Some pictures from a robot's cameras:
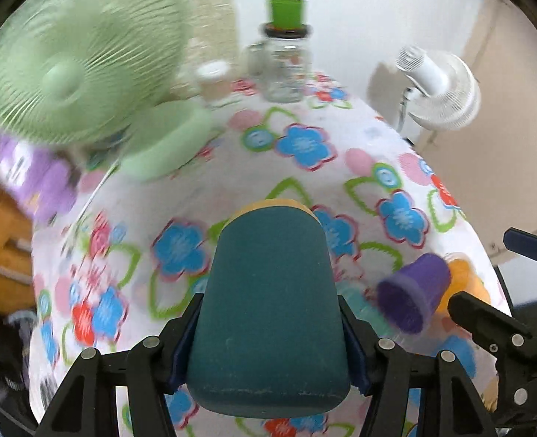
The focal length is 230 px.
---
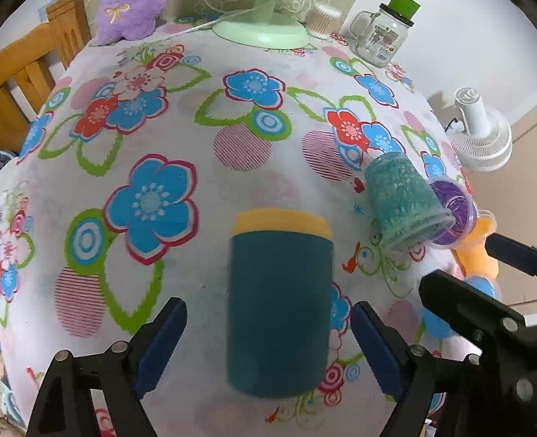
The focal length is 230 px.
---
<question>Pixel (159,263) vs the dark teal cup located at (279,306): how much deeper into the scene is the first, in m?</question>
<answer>~0.05 m</answer>
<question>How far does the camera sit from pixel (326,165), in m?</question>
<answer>~0.22 m</answer>
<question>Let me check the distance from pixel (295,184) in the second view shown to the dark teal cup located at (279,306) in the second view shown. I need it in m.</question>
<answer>~0.12 m</answer>
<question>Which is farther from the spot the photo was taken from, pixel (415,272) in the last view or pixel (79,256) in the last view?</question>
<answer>pixel (415,272) in the last view</answer>
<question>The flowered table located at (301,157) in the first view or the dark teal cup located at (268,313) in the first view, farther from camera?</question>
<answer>the flowered table</answer>
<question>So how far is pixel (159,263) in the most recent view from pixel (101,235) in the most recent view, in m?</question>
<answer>~0.06 m</answer>
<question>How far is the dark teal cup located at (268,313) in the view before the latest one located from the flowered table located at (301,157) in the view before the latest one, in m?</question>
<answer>~0.27 m</answer>
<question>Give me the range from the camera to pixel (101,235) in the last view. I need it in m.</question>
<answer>~0.15 m</answer>
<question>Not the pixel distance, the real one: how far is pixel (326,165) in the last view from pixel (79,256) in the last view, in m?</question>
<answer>~0.24 m</answer>
